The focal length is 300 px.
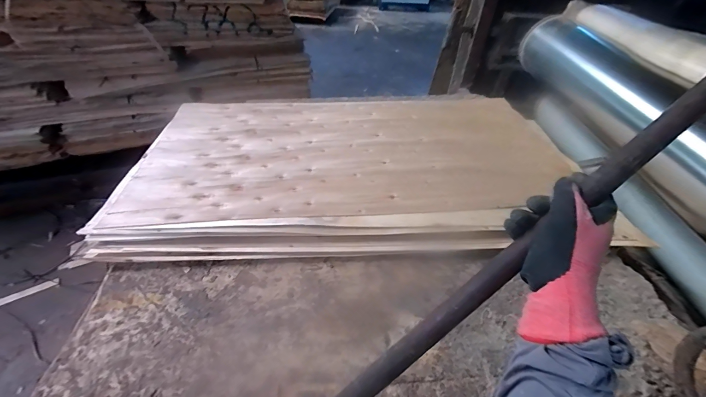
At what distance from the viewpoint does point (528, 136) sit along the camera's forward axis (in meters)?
1.091

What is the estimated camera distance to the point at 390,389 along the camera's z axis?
0.524m

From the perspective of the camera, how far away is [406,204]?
30.67 inches

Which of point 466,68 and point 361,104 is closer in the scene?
point 361,104

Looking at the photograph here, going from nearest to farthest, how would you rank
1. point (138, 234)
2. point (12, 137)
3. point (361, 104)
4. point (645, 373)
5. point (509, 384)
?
point (509, 384) < point (645, 373) < point (138, 234) < point (361, 104) < point (12, 137)

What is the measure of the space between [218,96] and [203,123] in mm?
880

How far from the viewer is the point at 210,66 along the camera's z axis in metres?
1.684

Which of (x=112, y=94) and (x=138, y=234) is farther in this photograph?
(x=112, y=94)

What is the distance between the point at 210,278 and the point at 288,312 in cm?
19.4

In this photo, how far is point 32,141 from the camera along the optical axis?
4.758 feet

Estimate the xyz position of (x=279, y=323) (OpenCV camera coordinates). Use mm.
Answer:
(-145, 248, 598)

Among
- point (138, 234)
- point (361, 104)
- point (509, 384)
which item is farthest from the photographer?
point (361, 104)

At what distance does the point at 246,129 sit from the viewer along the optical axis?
101.0 cm

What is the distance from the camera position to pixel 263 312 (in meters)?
0.612

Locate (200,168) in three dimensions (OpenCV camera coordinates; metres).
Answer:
(-0.432, -0.085, 0.855)

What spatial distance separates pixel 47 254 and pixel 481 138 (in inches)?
80.95

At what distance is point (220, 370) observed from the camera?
529 millimetres

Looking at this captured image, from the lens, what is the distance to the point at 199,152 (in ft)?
3.011

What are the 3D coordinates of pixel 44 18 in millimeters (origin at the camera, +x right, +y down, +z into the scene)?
(-1233, -720, 1205)

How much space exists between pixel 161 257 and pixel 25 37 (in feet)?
4.166

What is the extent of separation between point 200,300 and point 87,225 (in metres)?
0.333

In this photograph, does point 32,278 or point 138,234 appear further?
point 32,278

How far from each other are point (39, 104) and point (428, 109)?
1710mm
